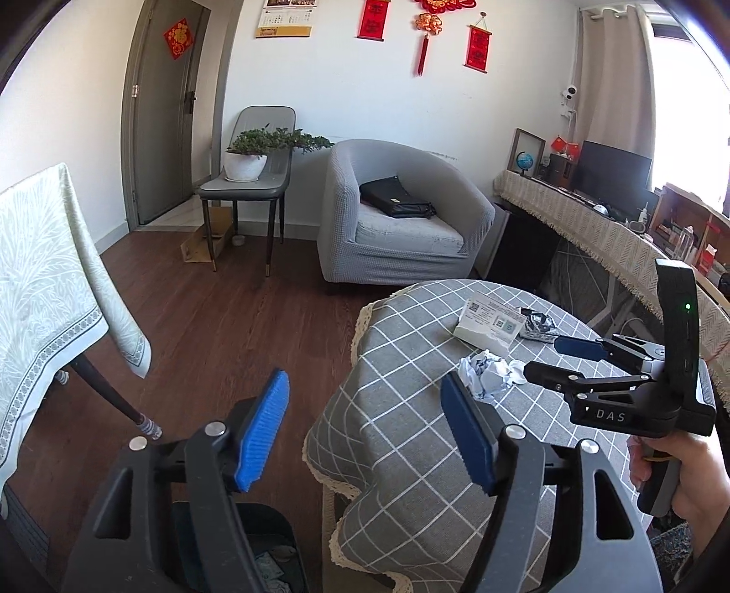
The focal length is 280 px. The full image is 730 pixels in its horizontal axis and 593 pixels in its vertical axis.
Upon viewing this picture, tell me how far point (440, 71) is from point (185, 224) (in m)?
1.980

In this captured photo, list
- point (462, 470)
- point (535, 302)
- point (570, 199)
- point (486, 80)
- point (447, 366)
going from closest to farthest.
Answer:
point (462, 470) < point (447, 366) < point (535, 302) < point (570, 199) < point (486, 80)

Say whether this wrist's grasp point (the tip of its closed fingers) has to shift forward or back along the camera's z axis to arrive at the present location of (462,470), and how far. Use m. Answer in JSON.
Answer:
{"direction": "forward", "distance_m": 0.059}

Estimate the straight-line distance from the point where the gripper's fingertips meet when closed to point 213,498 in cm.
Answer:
9.1

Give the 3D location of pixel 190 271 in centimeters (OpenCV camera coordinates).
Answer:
(-90.2, -16.4, 126.1)

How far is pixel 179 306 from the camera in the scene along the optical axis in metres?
1.035

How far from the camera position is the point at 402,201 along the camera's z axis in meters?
1.224

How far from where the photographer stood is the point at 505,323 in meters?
0.316

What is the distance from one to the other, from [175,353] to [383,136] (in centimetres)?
147.7

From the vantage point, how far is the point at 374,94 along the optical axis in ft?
4.057

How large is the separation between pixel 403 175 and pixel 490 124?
686mm

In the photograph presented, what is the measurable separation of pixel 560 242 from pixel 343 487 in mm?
1890

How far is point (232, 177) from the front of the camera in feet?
3.800

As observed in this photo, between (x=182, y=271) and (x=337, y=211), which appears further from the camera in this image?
(x=182, y=271)

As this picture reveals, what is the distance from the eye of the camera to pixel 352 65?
1123 mm

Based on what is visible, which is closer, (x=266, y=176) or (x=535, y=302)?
(x=535, y=302)

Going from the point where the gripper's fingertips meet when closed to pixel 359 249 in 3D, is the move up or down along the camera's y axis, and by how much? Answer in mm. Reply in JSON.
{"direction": "up", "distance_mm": 239}

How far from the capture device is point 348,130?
4.443 feet

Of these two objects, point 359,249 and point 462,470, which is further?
point 359,249

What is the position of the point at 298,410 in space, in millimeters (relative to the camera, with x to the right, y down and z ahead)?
(-190, 320, 771)

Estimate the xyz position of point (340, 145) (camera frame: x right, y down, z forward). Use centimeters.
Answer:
(-10.7, -75.3, 119.3)

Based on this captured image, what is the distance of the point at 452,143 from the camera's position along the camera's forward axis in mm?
1408

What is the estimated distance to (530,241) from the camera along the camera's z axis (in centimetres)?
146.9

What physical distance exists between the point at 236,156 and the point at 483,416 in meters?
1.369

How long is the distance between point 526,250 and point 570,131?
0.969 meters

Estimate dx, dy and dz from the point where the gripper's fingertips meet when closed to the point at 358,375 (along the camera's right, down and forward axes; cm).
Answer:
(-0.4, 3.5, 13.2)

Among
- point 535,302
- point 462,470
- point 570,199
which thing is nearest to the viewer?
point 462,470
